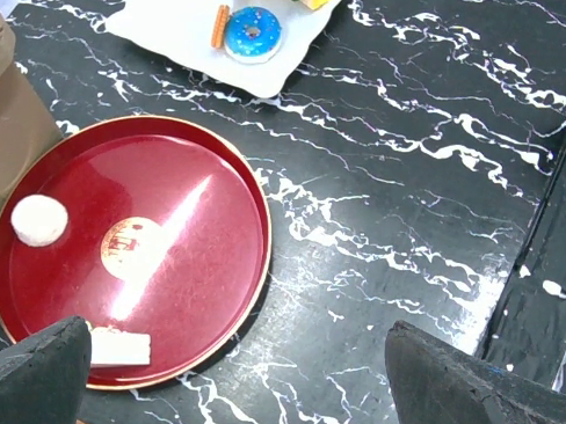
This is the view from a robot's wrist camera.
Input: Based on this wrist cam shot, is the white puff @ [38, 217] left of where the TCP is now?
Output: yes
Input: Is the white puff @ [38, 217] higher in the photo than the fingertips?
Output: yes
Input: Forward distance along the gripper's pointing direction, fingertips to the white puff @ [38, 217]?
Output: 300mm
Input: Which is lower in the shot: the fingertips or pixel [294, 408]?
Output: pixel [294, 408]
